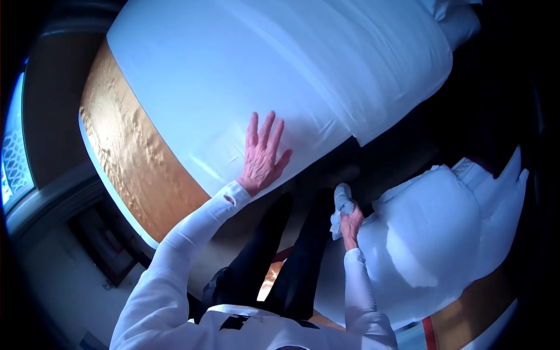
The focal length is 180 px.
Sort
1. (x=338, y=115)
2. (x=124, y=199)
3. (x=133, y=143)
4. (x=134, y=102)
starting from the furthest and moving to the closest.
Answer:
(x=124, y=199) → (x=133, y=143) → (x=134, y=102) → (x=338, y=115)

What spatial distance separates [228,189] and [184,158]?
21.0cm

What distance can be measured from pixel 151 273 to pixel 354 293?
1.405ft

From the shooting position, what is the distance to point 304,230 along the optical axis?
701 millimetres

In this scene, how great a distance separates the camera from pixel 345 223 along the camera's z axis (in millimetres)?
479

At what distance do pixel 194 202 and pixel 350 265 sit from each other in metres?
0.48

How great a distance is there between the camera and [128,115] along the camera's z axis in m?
0.44

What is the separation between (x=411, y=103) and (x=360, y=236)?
0.55 metres

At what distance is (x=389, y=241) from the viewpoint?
1.822 feet

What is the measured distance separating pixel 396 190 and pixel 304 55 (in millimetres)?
650

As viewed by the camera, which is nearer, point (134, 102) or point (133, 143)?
point (134, 102)

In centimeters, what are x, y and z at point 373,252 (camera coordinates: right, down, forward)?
(38.3, 30.1, 58.2)

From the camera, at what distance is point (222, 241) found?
1160 mm

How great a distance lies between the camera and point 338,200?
515 millimetres

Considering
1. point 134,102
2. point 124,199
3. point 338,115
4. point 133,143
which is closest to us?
point 338,115

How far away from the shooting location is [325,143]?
421 mm

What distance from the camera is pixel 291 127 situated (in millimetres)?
389

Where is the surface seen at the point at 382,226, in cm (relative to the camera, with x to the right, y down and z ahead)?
(43.3, 20.9, 61.3)

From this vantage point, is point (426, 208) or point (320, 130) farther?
point (426, 208)

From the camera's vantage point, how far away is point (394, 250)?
1.697ft

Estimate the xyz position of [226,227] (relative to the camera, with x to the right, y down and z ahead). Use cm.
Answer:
(-32.4, 34.8, 112.9)

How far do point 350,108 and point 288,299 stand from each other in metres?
0.51

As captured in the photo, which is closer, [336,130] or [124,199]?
[336,130]
